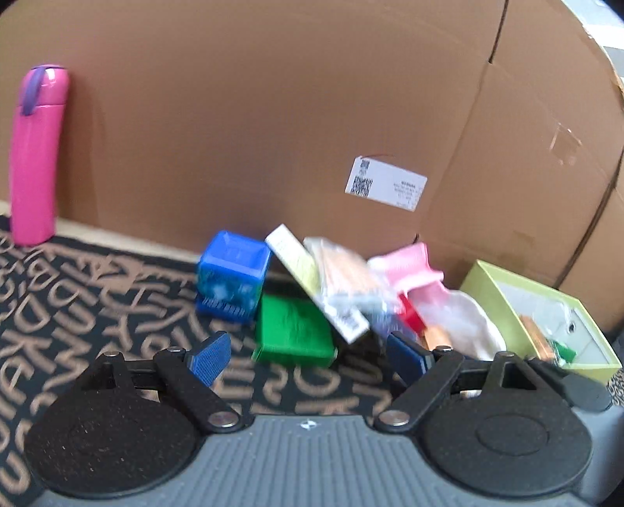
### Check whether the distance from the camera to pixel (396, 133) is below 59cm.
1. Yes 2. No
1

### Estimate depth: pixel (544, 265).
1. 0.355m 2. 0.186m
1

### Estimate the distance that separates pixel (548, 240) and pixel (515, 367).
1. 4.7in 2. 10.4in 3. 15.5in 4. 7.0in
3

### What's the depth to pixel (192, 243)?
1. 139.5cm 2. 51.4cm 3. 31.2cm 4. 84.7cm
3

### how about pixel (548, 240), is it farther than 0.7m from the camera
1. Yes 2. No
2

